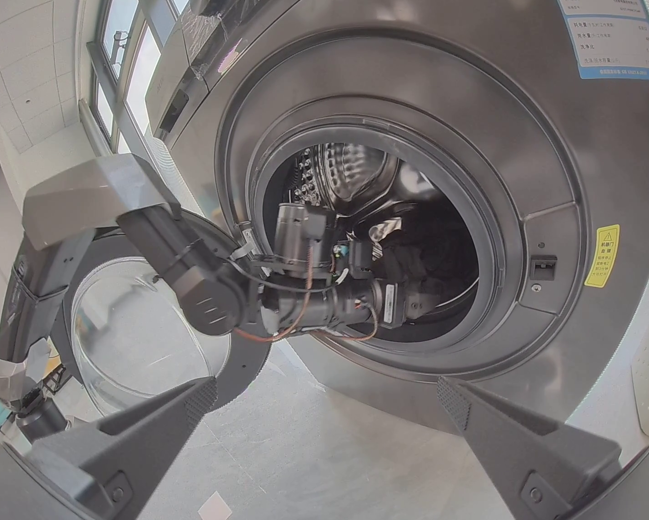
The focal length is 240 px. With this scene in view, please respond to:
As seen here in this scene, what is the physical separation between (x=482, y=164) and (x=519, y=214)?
4.6 centimetres

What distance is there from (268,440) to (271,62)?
791 millimetres

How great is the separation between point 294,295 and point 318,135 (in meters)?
0.148

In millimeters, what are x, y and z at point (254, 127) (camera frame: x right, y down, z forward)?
(-74, -141, 226)

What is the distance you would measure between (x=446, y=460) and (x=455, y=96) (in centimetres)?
60.0

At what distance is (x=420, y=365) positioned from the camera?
0.322 metres

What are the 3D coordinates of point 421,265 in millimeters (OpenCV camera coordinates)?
(172, 10, 403)

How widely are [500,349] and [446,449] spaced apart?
0.351m

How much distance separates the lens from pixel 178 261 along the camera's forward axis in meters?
0.180

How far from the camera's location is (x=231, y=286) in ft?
0.641

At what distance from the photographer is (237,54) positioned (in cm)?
16.8

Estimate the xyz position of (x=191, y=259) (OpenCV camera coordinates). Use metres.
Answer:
(-0.113, -0.001, 0.184)

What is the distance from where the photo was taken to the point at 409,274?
0.405m

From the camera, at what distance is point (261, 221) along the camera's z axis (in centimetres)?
32.0

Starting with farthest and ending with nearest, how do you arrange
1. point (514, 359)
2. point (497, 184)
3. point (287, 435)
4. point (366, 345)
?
point (287, 435) > point (366, 345) > point (514, 359) > point (497, 184)

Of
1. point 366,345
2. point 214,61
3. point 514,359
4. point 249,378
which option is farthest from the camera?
point 249,378

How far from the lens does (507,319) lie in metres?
0.194

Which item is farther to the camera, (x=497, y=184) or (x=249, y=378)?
(x=249, y=378)

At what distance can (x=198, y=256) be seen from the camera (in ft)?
0.617

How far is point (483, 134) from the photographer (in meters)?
0.125

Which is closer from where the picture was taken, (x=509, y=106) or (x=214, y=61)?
(x=509, y=106)

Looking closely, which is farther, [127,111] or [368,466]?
[127,111]

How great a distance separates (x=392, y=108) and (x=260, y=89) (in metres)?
0.126
